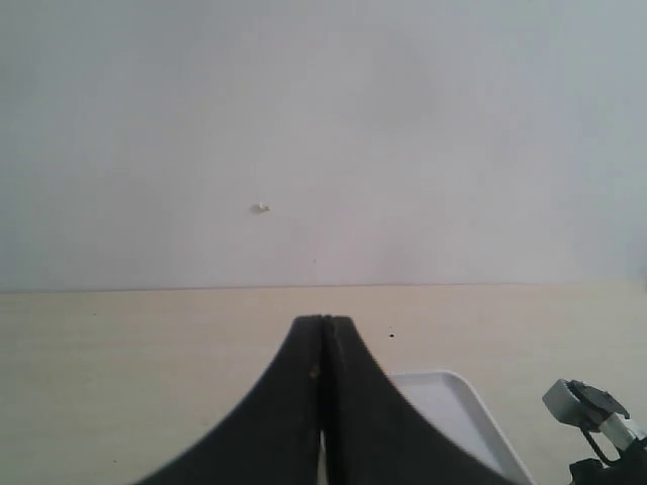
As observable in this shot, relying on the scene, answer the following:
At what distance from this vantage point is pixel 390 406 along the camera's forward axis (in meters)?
0.078

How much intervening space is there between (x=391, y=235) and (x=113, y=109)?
0.392m

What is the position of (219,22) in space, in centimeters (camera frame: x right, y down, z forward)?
(-10.2, -19.8, 50.3)

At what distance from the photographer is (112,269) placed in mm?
617

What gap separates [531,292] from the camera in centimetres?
81.2

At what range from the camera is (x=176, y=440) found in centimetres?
46.2

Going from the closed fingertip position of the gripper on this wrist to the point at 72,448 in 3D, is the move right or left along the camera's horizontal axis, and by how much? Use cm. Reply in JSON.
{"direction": "left", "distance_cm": 21.9}

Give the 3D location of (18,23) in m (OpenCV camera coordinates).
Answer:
(-0.276, -0.178, 0.457)

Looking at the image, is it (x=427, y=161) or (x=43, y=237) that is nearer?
(x=43, y=237)

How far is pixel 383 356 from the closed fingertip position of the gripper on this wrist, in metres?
0.518

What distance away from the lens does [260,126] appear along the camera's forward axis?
0.573 metres

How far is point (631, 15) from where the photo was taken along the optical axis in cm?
62.7

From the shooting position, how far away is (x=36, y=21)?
1.509 ft

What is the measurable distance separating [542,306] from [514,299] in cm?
4.3

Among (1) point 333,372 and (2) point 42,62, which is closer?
(1) point 333,372

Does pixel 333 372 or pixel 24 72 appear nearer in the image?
pixel 333 372

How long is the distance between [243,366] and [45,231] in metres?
0.271

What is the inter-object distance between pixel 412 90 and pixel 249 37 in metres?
0.205

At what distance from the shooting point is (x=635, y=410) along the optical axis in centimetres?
60.4

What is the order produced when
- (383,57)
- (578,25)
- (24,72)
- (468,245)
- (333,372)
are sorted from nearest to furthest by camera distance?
(333,372), (24,72), (383,57), (578,25), (468,245)

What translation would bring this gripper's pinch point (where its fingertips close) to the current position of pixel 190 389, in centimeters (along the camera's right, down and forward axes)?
(-13.7, 14.4, 39.7)

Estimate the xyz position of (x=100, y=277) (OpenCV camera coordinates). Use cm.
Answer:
(-27.3, 7.1, 61.8)

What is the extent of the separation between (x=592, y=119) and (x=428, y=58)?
0.914 ft

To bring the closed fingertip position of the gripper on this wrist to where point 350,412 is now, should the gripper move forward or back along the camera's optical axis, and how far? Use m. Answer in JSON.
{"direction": "back", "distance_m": 0.044}

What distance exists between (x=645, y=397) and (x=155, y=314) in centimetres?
62.0

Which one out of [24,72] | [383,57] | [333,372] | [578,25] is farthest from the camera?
[578,25]

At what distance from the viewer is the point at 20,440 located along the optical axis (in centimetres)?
43.5
